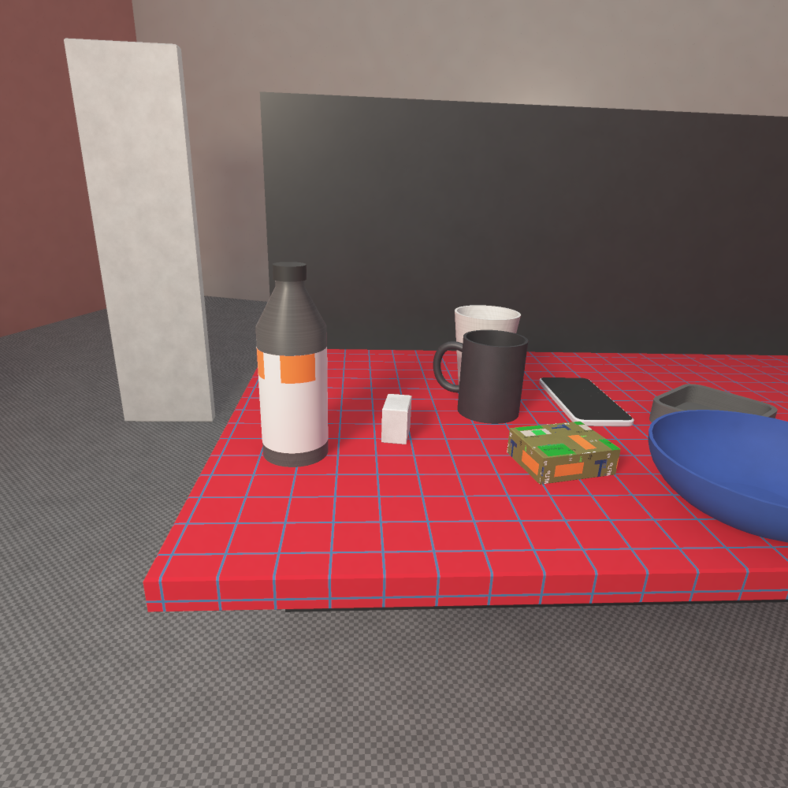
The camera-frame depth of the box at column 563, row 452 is 50.7 centimetres.
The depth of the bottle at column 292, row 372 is 48.8 centimetres.
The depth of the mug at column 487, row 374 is 61.4 centimetres.
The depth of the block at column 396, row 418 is 56.5 centimetres.
